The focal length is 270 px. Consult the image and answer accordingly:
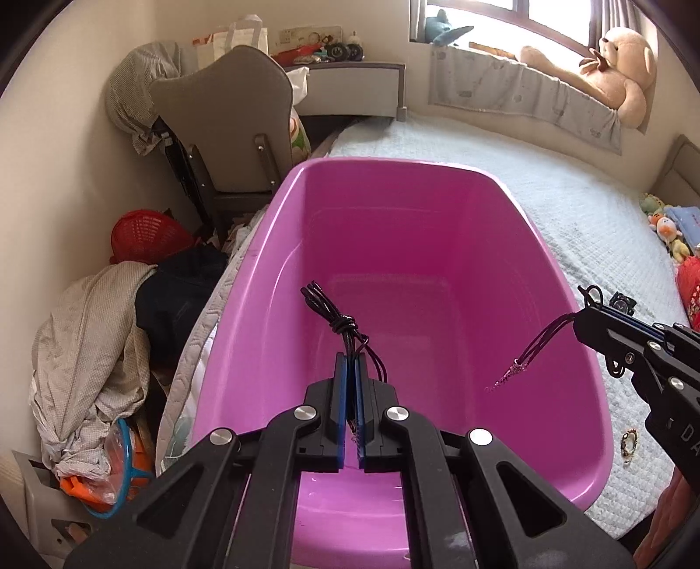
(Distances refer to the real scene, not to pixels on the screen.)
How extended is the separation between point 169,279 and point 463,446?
0.70 m

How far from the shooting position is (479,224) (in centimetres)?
30.8

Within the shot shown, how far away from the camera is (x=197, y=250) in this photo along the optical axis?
70.5 centimetres

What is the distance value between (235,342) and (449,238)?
1.017 feet

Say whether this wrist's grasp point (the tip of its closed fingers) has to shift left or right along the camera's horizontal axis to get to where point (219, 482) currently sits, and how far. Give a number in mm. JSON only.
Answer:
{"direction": "left", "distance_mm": 33}

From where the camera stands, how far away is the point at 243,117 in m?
0.56

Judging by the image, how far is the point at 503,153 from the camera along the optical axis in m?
0.79

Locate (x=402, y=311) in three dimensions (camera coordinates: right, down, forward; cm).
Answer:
(7.4, 2.7, 37.5)

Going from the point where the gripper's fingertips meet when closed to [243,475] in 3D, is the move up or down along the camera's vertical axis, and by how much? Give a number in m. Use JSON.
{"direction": "down", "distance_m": 0.021}

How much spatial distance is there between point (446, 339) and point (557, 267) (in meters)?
0.19

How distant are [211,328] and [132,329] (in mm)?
369

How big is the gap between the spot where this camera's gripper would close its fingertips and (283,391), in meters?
0.12

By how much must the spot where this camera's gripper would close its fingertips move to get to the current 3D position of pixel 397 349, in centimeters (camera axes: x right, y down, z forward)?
(6.1, 3.9, 20.8)

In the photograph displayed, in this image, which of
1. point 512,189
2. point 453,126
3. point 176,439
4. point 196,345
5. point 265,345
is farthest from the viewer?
point 453,126

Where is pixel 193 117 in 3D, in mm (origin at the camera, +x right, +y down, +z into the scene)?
(-452, -504, 547)

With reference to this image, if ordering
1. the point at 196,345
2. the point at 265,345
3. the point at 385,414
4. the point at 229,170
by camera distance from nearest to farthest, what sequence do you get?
the point at 385,414, the point at 265,345, the point at 196,345, the point at 229,170

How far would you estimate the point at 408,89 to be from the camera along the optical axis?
38.75 inches

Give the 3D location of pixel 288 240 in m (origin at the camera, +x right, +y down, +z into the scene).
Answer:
(-0.060, -0.050, 0.247)

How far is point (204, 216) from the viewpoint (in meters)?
1.04

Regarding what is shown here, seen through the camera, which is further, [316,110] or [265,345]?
[316,110]

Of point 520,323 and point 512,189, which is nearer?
point 520,323

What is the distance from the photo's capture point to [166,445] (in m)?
0.25

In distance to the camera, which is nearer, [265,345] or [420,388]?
[265,345]

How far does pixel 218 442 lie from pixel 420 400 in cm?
27.6

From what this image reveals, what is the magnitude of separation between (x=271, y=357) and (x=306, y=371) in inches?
4.20

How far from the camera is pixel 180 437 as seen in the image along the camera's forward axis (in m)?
0.26

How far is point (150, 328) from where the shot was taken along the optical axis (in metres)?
0.48
